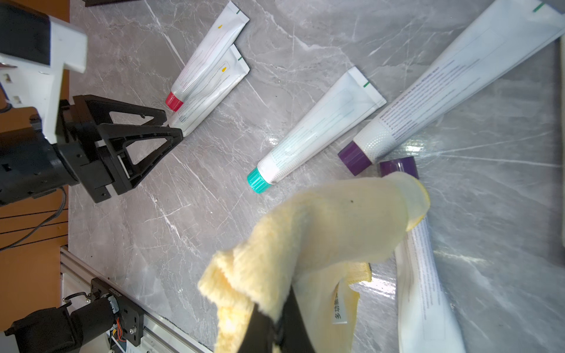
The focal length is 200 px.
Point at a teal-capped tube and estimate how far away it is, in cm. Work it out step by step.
Location: (315, 131)
Edge pixels: (248, 175), (370, 83)
Apparent span = √((370 - 248)² + (175 - 83)²) = 153 px
Physical span ≈ 16.2 cm
Depth = focal length · physical span / apparent span = 200 · 16.2 / 153 = 21.2 cm
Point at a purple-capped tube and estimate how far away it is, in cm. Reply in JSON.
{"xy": [421, 290], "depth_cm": 15.9}
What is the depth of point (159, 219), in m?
0.359
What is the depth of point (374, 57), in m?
0.196
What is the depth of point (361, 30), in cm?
20.1
